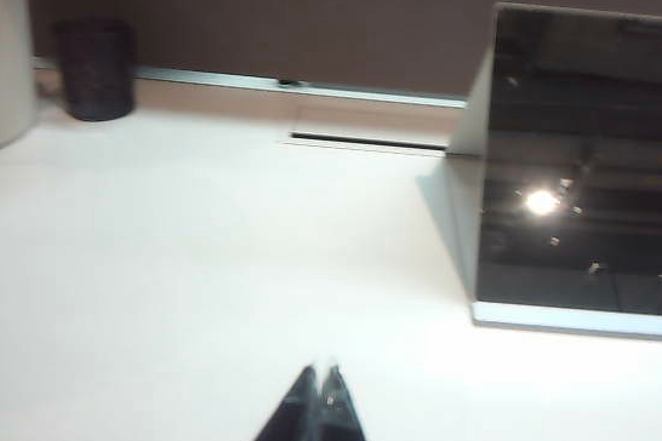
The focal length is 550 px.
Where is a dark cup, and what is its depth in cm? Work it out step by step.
Position in the image: (96, 70)
Edges: (91, 18), (103, 120)
Size in pixels = √((103 - 91)² + (120 - 18)²) = 103 px
True size ≈ 11.1 cm
Depth = focal length · true size / size in pixels = 550 · 11.1 / 103 = 59.3 cm
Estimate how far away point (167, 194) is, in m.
0.490
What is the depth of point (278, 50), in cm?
69.3
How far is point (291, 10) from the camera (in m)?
0.663
